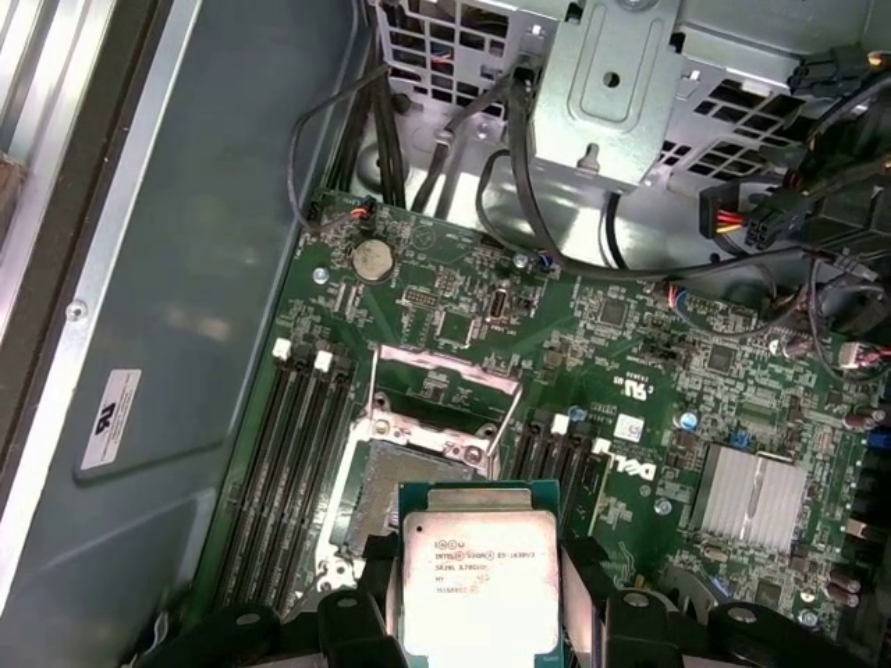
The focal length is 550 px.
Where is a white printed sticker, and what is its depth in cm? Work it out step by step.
Position in the image: (116, 404)
Edges: (96, 466), (125, 369)
Apparent span = √((125 − 96)² + (466 − 369)²) = 101 px
Physical span ≈ 3.1 cm
Depth = focal length × physical span / apparent span = 550 × 3.1 / 101 = 16.9 cm
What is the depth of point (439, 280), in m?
0.28
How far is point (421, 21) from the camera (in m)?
0.23
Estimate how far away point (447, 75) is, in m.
0.26
